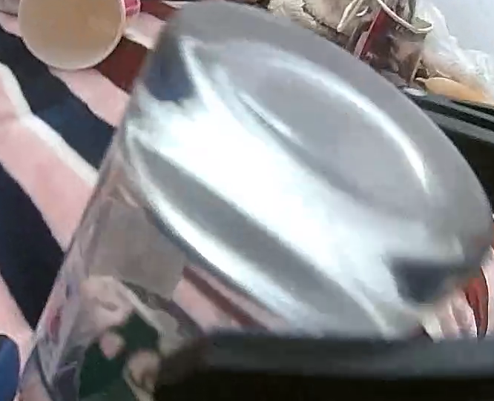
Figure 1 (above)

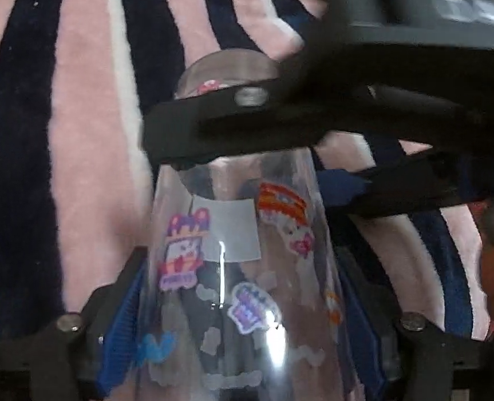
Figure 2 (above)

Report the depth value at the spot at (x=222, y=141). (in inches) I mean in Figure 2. 3.4 inches
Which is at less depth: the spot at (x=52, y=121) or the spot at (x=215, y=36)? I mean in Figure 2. the spot at (x=52, y=121)
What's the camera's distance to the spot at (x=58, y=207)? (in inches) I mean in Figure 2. 4.4 inches
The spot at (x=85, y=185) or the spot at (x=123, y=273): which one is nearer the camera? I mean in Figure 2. the spot at (x=123, y=273)
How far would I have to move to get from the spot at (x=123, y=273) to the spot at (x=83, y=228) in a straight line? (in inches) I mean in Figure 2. 1.1 inches
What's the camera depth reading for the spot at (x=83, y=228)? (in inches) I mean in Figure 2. 4.4 inches
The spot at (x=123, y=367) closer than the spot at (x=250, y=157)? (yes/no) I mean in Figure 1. no
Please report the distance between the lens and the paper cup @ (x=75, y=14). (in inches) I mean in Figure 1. 11.4 inches
